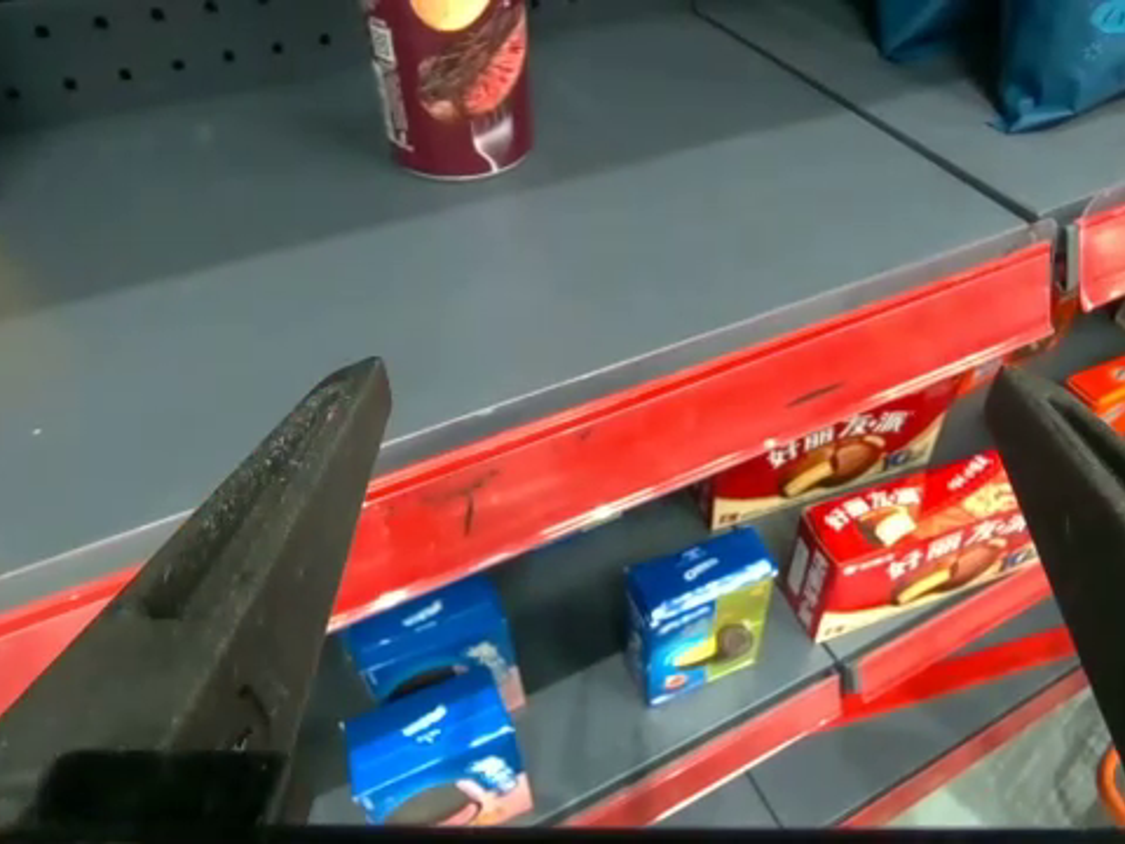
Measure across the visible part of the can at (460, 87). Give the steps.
True size ≈ 5.5 cm
Endpoints: (380, 91), (525, 85)
Apparent size = √((525 − 380)² + (91 − 85)²) = 145 px
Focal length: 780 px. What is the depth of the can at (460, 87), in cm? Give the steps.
Depth = focal length × true size ÷ apparent size = 780 × 5.5 ÷ 145 = 29.6 cm
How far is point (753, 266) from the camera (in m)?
0.279
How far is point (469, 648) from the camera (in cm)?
48.1
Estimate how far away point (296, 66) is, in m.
0.386
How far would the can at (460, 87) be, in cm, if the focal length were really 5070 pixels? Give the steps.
Depth = focal length × true size ÷ apparent size = 5070 × 5.5 ÷ 145 = 192.3 cm
